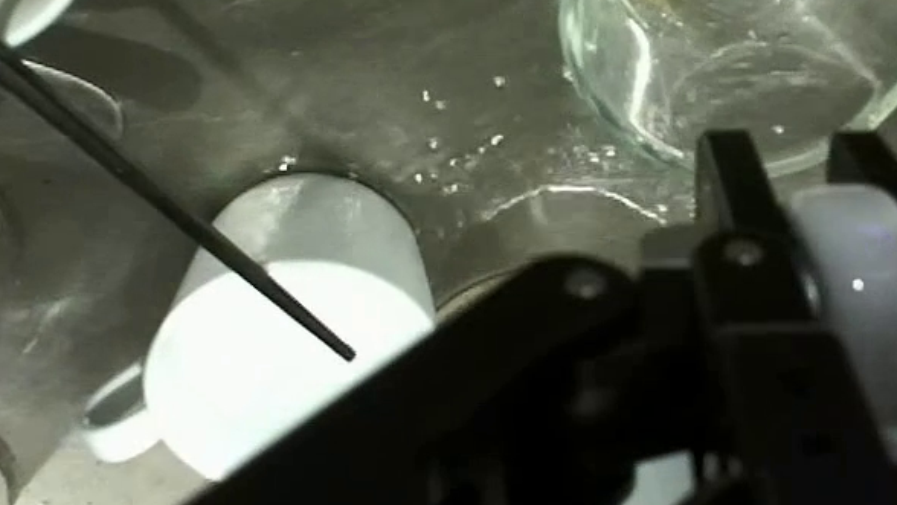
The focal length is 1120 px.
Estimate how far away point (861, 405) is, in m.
0.094
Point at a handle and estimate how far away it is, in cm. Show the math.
Pixel: (118, 424)
Opposite edges: (106, 381), (126, 460)
Apparent size = sqrt((126 - 106)^2 + (460 - 381)^2) = 81 px
Real size: about 2.6 cm
Depth = focal length * real size / apparent size = 1120 * 2.6 / 81 = 36.0 cm
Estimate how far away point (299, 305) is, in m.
0.321
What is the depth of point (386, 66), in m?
0.369
